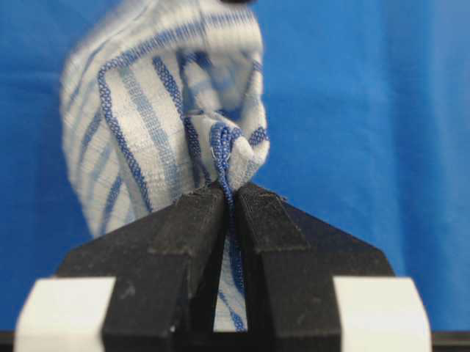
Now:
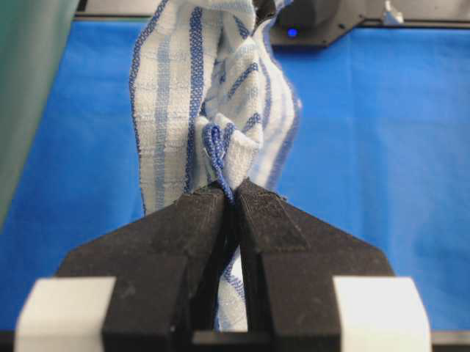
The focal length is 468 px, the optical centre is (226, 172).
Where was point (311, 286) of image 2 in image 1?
on the gripper
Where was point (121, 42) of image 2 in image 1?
out of view
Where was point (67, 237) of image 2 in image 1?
out of view
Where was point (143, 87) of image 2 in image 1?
moved
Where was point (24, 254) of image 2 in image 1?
out of view
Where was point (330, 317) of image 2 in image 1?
on the gripper
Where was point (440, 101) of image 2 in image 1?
out of view
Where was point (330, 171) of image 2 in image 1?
out of view
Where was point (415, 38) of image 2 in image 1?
out of view
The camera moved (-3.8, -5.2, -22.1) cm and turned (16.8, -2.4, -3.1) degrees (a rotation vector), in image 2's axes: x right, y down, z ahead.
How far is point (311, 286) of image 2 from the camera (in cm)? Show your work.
Match in image 1: it moves with the camera, so can't triangulate
Depth by eye ~ 8.5 cm
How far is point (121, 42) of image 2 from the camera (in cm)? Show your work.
Match in image 1: out of view, so can't triangulate
Depth by eye ~ 70.2 cm
